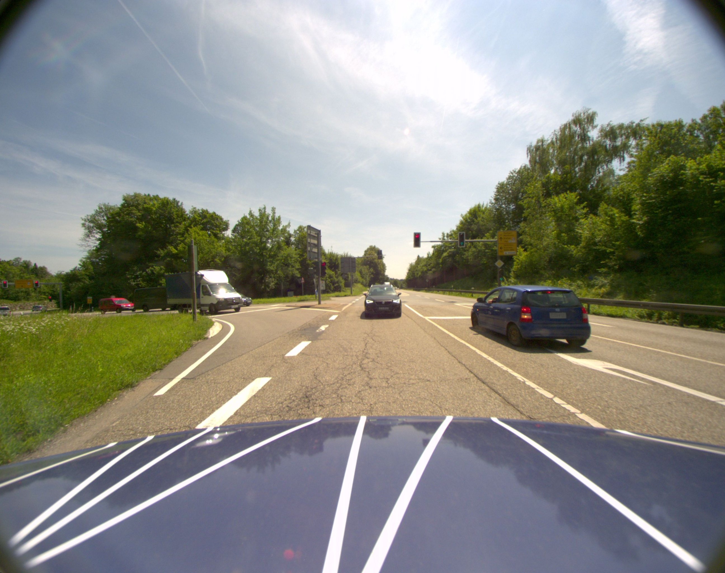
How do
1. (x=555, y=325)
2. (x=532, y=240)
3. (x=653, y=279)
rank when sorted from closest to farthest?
(x=555, y=325) < (x=653, y=279) < (x=532, y=240)

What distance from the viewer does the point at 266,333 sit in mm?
9458

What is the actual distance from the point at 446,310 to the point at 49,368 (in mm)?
15320

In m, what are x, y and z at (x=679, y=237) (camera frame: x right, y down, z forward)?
(15.34, -2.53, 12.37)

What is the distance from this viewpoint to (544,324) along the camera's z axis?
18.7 feet

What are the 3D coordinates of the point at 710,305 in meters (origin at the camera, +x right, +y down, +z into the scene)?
(13.48, 0.61, 9.91)

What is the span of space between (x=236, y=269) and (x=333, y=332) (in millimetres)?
46464

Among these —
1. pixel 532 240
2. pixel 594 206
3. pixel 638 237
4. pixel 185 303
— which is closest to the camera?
pixel 638 237

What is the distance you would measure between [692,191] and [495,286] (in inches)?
734

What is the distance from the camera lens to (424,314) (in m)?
13.0

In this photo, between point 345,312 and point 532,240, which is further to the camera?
point 532,240

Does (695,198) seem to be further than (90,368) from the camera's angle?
Yes

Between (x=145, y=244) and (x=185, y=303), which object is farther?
(x=145, y=244)

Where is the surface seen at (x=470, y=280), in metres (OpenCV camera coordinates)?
(16.66, -1.37, 39.79)

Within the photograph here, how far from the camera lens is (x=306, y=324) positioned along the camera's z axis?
11276mm

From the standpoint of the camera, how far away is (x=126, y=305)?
94.6ft

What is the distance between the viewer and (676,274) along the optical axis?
12.7 metres

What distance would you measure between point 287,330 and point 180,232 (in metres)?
57.5

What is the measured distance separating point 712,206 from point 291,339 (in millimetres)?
19250

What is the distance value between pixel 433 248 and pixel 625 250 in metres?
42.1

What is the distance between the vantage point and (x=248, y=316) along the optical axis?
15924 mm

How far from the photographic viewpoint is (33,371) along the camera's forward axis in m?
5.82

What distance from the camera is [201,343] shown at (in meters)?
7.94
